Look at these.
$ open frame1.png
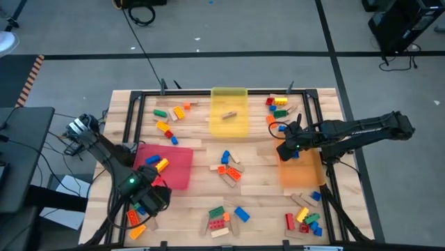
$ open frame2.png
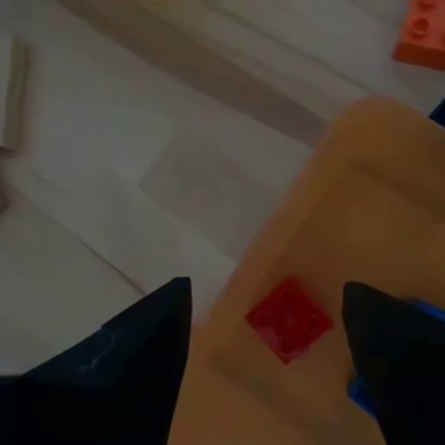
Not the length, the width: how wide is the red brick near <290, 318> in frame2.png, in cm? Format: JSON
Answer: {"result_cm": 3}
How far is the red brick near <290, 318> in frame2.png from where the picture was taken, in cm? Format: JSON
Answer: {"result_cm": 20}
